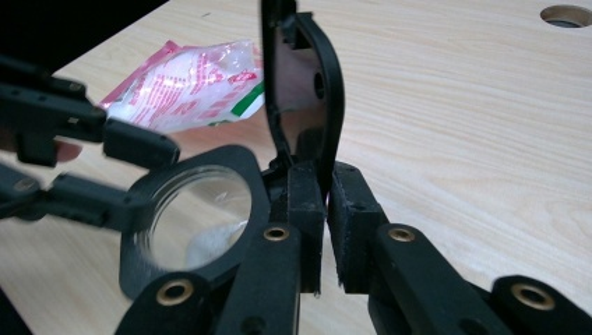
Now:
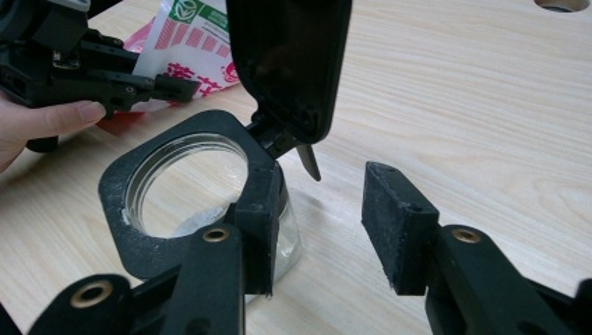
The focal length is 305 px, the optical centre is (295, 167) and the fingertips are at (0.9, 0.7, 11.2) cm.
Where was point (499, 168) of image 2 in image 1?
[510, 190]
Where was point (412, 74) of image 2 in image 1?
[422, 94]
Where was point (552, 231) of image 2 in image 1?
[566, 255]
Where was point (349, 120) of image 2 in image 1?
[361, 143]
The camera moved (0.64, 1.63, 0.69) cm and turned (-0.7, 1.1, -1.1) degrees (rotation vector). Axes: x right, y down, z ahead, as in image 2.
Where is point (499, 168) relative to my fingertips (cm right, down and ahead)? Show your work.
In image 1: (510, 190)
Lens distortion: small
Corrected for the turn = (510, 190) rotated by (0.7, -1.1, 1.1) degrees = (501, 190)
Disparity in y = 190 - 168 = 22 px
Pixels from centre = 190 - 167 = 23 px
Depth = (focal length * move down - pixels from centre * move ahead) / disparity = (305 * 1.63 - 23 * 0.69) / 22 = (497.15 - 15.87) / 22 = 481.28 / 22 = 21.9 cm
Right of the camera: about 14.8 cm
Down from the camera: about 0.1 cm
From the fingertips = (right, down, depth) - fingertips = (14.8, 0.1, 21.9) - (0.9, 0.7, 11.2) = (13.9, -0.6, 10.7) cm
If I closed now, would that point be between the fingertips? no
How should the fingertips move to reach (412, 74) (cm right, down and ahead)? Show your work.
In image 1: (422, 94)
Lens distortion: small
Corrected for the turn = (422, 94) rotated by (0.7, -1.1, 1.1) degrees = (417, 93)
Disparity in y = 93 - 74 = 19 px
Pixels from centre = 93 - 167 = -74 px
Depth = (focal length * move down - pixels from centre * move ahead) / disparity = (305 * 1.63 - (-74) * 0.69) / 19 = (497.15 - (-51.06)) / 19 = 548.21 / 19 = 28.9 cm
Right of the camera = (x - centre x) * depth / focal length = (412 - 295) * 28.9 / 305 = 11.1 cm
Down from the camera = (y - centre y) * depth / focal length = (74 - 167) * 28.9 / 305 = -8.8 cm
From the fingertips = (right, down, depth) - fingertips = (11.1, -8.8, 28.9) - (0.9, 0.7, 11.2) = (10.2, -9.5, 17.7) cm
If I closed now, would that point be between the fingertips? no
